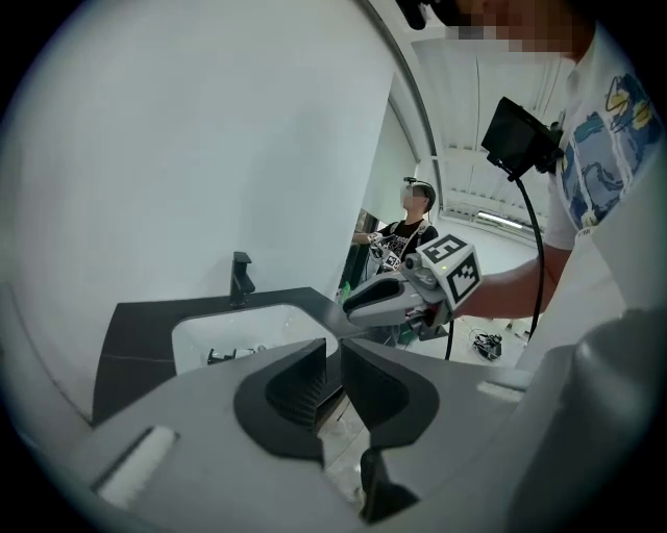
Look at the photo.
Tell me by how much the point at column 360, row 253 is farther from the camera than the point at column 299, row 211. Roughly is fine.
Approximately 110cm.
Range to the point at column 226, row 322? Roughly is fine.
That's 41cm.
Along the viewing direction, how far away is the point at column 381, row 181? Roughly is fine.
About 135cm from the camera.
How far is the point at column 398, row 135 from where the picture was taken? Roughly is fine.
The point at column 398, row 135 sits about 128cm away.
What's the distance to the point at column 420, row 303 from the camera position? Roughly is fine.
Approximately 19cm.
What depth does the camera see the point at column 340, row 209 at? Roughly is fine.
Roughly 79cm.
